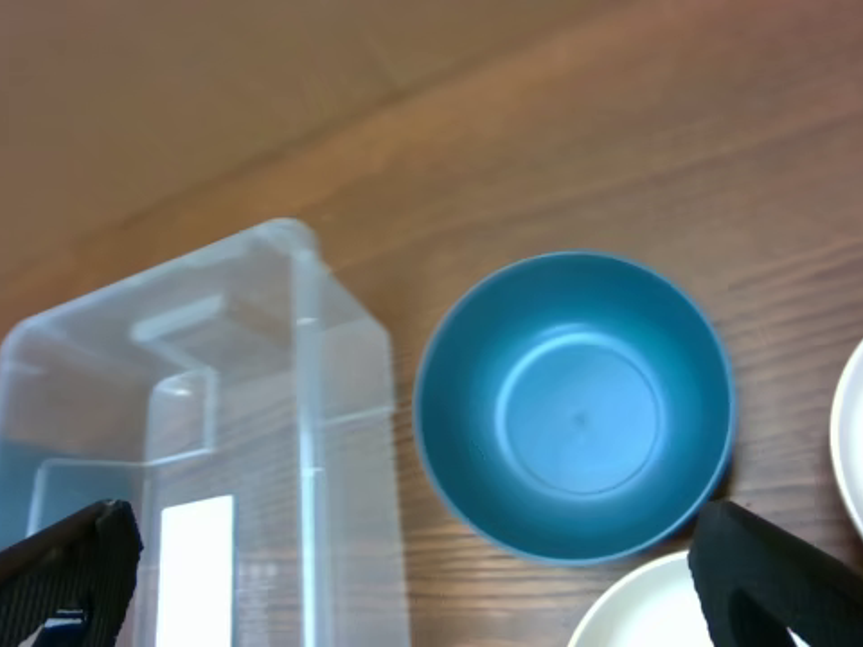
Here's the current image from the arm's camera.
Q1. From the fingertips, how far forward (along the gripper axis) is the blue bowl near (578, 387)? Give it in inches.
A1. 9.7 inches

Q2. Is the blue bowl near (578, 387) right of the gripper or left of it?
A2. right

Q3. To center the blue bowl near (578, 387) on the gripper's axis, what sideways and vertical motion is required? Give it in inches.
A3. right 4.2 inches; down 4.7 inches

